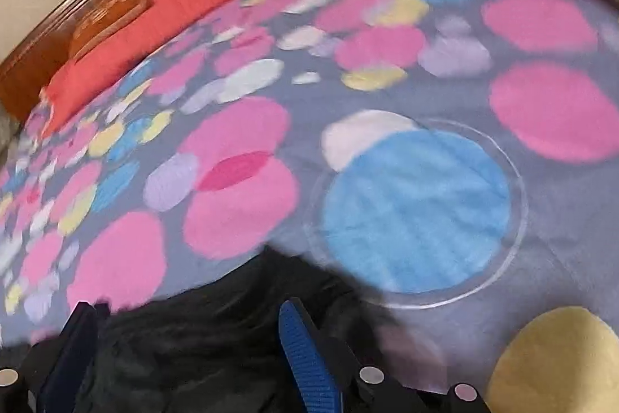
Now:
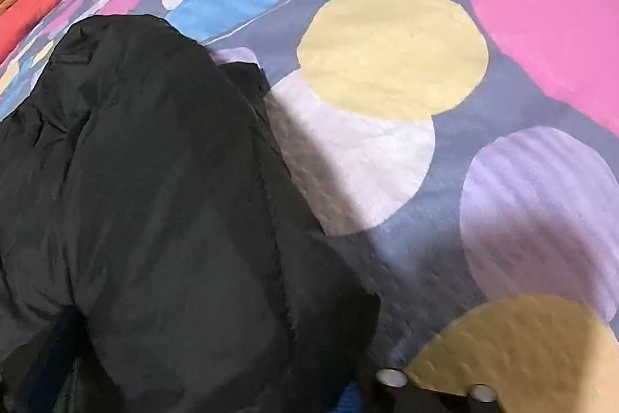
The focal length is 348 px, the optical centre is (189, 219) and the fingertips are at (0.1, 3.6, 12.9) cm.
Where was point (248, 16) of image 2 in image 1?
[451, 286]
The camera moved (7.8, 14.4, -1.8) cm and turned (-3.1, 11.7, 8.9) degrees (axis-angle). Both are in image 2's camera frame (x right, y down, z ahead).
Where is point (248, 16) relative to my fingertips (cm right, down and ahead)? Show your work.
In image 1: (451, 286)
Lens distortion: too large to triangulate
Depth ≈ 21.0 cm
Right of the camera ≈ 4.1 cm
Down from the camera ≈ -14.2 cm
From the fingertips = (right, down, depth) − fingertips = (4.1, -14.2, 21.0) − (0.1, 3.6, 12.9) = (4.0, -17.8, 8.1) cm
Would closing now pinch that exact spot? no
